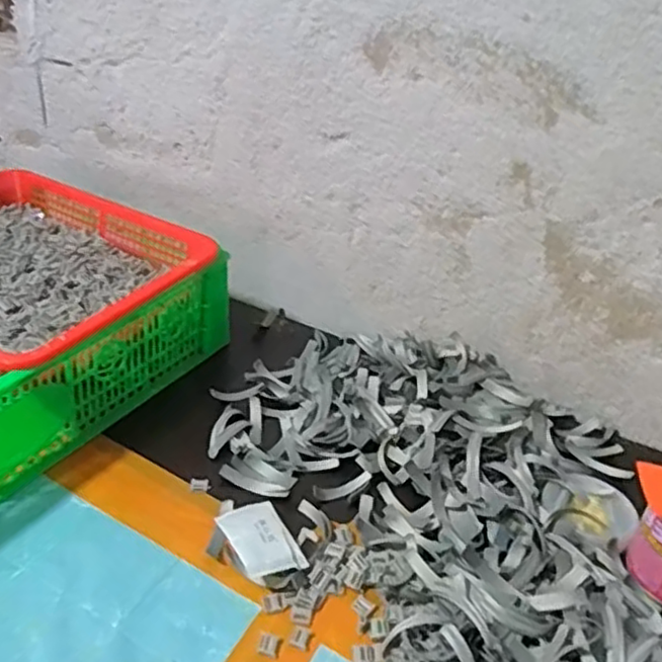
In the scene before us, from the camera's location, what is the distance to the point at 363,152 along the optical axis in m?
0.608

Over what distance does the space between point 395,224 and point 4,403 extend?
0.362 m

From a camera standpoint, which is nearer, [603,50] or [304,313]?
[603,50]

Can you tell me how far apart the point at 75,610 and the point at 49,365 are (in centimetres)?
16.3

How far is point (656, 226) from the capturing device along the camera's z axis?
0.525 meters

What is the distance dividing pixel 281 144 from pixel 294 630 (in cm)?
42.3

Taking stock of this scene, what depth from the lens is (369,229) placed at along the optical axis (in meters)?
0.640

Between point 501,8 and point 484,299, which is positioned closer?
point 501,8

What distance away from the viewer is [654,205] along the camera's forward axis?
0.520 m

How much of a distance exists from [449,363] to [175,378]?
0.812ft

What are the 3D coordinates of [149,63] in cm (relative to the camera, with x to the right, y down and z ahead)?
(-18.5, -27.2, 67.3)

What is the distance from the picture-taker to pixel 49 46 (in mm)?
719

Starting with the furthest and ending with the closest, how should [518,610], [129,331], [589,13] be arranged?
[129,331]
[589,13]
[518,610]

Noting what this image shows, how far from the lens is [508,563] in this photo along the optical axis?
46.5cm

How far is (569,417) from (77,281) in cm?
46.5

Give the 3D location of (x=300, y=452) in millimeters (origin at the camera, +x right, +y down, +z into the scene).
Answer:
(-25, 97, 544)

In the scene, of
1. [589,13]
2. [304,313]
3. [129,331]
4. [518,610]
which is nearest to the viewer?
[518,610]

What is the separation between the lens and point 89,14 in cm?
67.9

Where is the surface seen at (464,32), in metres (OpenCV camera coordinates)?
(0.102, -0.229, 0.522)

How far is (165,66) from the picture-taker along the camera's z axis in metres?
0.666

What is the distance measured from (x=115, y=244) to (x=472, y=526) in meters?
0.415

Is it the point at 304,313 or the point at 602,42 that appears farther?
the point at 304,313

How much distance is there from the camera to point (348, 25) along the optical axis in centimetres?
56.0
